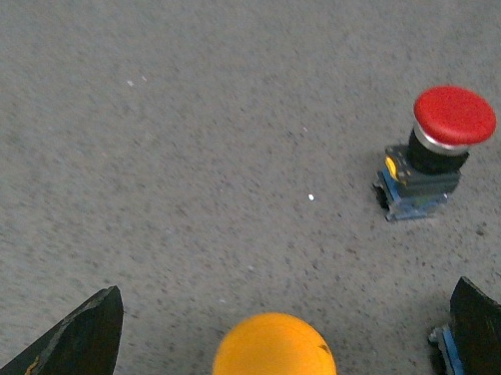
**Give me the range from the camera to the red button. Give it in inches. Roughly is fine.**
about 8 inches

